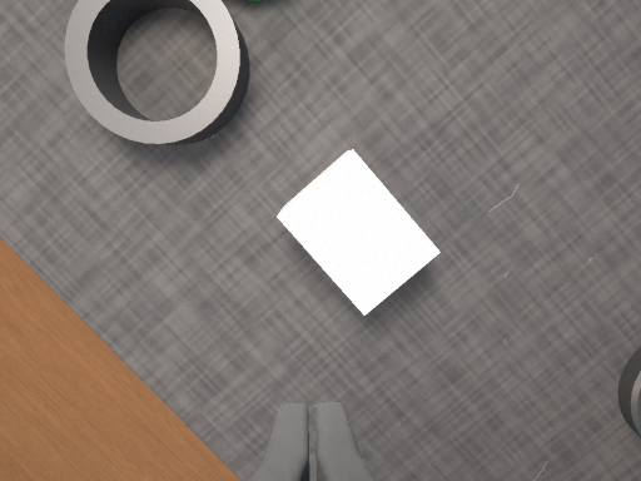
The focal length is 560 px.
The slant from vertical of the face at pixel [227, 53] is 90°.
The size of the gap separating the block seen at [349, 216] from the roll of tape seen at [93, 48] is 6.7 cm.
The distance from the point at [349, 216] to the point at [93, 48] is 18.3 cm.
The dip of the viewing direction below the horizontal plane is 81°.
